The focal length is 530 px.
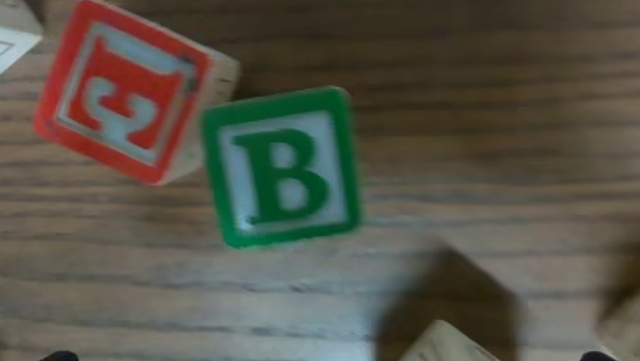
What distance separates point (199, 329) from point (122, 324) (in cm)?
2.2

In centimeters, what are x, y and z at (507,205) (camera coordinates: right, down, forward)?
(4.9, 0.7, 13.8)

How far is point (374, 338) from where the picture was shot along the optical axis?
14.4cm

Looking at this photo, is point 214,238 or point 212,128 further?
point 214,238

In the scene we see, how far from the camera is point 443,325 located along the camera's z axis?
13.9 cm

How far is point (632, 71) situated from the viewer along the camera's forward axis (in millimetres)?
132

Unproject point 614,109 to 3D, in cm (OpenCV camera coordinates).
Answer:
(7.4, -1.8, 13.3)

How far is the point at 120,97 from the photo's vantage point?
108mm

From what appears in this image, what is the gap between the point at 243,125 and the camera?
0.107 m

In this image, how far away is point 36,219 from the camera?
0.144 meters

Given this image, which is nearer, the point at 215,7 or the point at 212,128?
the point at 212,128

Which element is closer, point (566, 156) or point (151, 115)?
point (151, 115)

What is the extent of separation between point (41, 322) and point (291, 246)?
74 mm

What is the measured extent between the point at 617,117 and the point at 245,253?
0.102 m

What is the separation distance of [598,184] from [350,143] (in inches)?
2.84

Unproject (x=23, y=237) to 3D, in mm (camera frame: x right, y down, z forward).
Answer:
(-81, 15, 145)

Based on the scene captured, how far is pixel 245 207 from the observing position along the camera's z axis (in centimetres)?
10.9

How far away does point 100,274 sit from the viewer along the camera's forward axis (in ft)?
0.476

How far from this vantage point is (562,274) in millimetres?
140

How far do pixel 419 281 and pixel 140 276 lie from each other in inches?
2.97
